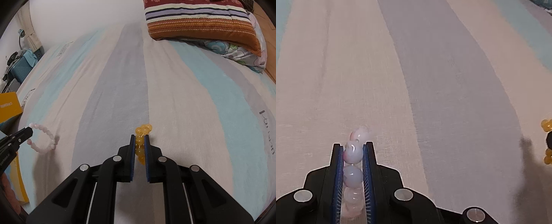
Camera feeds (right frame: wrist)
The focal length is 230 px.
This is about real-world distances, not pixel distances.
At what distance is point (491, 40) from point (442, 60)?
13.8cm

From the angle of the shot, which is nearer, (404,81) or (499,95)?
(404,81)

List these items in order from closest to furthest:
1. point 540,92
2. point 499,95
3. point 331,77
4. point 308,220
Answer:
point 308,220
point 331,77
point 499,95
point 540,92

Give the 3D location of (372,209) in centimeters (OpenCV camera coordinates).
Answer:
(-1.3, 3.4, 7.6)

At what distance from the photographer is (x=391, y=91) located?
0.841ft

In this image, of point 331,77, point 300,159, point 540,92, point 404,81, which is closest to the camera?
point 300,159

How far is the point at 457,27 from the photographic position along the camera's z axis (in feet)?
1.254

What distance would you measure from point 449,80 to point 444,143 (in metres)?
0.092

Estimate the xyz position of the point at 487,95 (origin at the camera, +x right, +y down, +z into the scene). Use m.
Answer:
(0.098, -0.019, 0.298)

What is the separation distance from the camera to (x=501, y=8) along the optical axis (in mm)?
500

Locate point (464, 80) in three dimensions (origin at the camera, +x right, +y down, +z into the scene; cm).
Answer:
(6.8, -3.9, 30.2)

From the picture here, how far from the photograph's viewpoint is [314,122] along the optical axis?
0.208 m

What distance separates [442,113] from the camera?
0.851 feet

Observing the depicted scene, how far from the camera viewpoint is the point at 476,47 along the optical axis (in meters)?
0.359

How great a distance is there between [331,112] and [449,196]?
0.461 ft

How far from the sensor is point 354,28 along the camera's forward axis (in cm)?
30.7

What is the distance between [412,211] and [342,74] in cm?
21.0

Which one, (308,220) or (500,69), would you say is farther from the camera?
(500,69)

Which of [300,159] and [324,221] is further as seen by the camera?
[300,159]

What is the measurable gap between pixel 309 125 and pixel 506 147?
21.8cm

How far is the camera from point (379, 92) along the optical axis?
0.250 meters

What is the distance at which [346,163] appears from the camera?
0.124m

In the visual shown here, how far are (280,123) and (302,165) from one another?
49 mm
